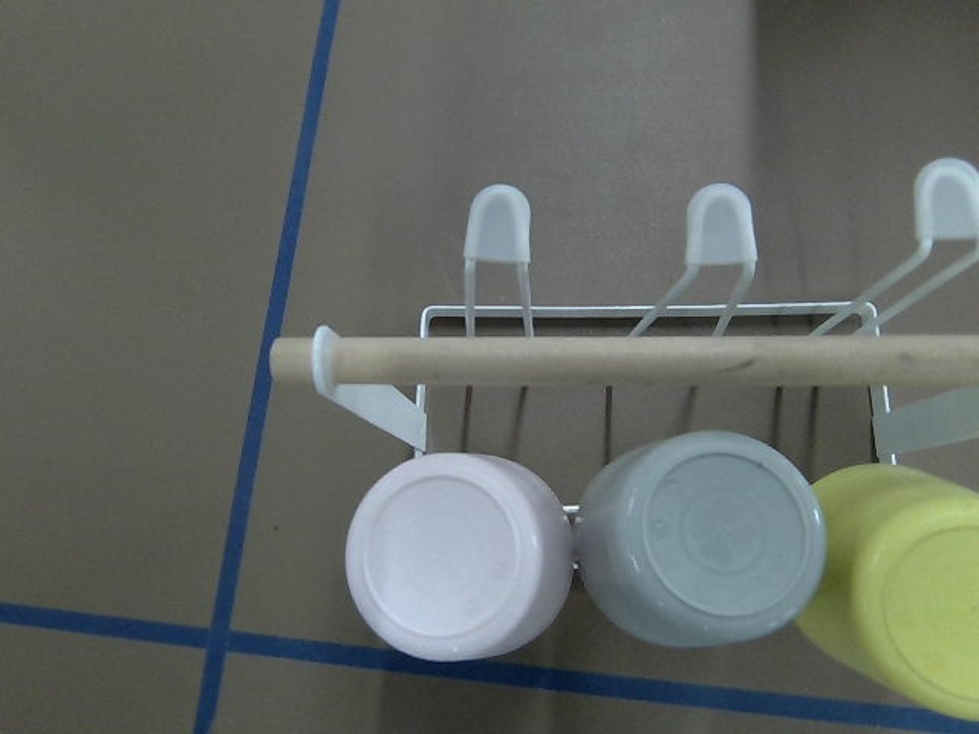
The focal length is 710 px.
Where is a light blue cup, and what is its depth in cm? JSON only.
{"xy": [701, 539], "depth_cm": 19.2}
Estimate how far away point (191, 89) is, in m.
0.429
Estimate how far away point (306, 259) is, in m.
0.397
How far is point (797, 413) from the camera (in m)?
0.351
